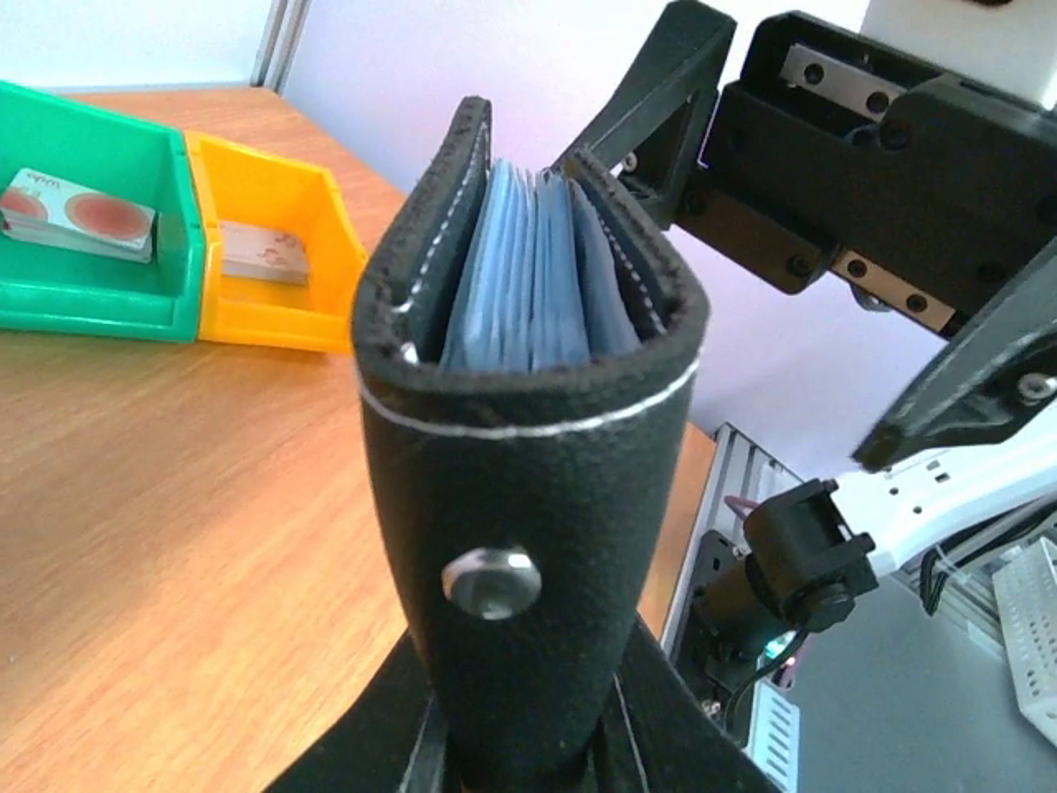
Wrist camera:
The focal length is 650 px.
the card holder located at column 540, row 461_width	0.9 inches
